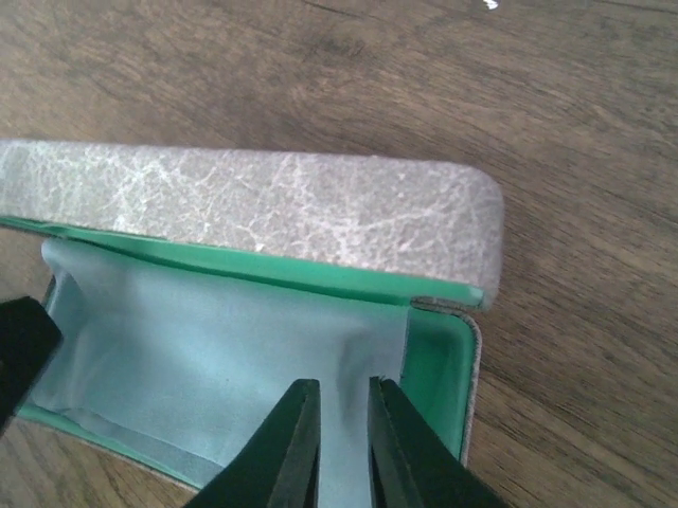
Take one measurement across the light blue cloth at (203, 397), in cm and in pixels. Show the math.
Actual span ≈ 6.1 cm
Edges: (188, 478), (227, 278)
Span in the image = √((227 − 188)² + (478 − 278)²) = 204 px
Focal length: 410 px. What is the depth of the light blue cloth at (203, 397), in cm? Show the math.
Depth = focal length × actual span ÷ span in the image = 410 × 6.1 ÷ 204 = 12.3 cm
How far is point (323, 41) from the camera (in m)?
0.181
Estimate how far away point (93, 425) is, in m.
0.140
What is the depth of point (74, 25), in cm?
24.3
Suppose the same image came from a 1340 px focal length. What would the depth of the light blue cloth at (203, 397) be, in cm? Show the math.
Depth = focal length × actual span ÷ span in the image = 1340 × 6.1 ÷ 204 = 40.1 cm
